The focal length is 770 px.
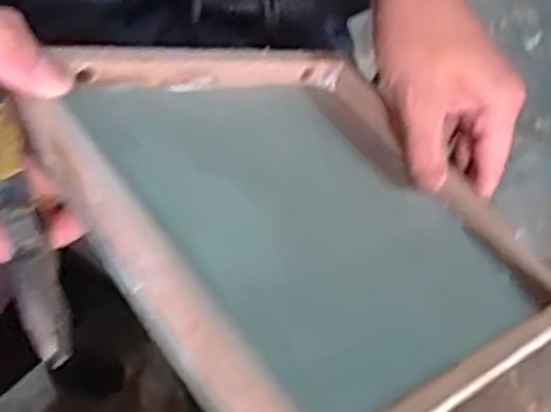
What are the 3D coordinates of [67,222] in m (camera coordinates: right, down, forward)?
(-0.070, 0.005, 0.265)

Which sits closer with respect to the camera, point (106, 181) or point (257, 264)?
point (106, 181)

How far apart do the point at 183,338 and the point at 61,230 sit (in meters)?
0.060

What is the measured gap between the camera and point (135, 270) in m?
0.250

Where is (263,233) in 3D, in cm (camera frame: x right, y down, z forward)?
(-0.5, 1.1, 31.5)

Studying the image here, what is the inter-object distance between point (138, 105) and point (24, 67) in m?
0.068

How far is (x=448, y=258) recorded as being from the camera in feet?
1.210

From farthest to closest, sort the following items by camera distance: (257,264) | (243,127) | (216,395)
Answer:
(243,127), (257,264), (216,395)

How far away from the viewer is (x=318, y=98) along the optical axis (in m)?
0.412

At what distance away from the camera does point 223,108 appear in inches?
14.43

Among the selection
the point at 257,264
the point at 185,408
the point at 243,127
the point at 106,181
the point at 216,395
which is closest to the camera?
the point at 216,395

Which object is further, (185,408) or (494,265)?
(185,408)

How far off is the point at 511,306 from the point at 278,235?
12.3 cm

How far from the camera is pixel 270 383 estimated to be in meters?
0.230

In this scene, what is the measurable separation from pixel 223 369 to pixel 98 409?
0.627 metres

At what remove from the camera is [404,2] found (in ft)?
1.204

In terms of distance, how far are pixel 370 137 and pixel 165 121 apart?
126mm

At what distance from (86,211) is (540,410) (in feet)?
2.214

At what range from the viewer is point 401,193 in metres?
0.386

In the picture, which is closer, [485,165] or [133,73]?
[133,73]

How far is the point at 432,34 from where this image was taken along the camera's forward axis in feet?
1.207

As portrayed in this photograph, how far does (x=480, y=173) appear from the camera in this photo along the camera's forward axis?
0.392m

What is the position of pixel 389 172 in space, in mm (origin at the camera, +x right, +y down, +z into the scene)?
(59, -17, 397)
